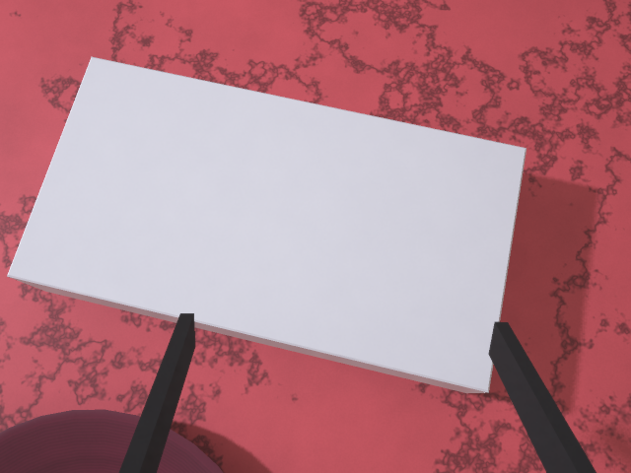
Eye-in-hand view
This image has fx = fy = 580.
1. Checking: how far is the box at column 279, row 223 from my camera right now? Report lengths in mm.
261 mm or so.
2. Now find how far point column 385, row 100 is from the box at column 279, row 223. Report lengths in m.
Around 0.106 m, point to point.
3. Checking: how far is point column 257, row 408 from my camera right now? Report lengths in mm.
Depth: 278 mm.
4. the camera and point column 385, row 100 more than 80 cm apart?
no
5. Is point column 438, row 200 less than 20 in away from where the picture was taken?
yes
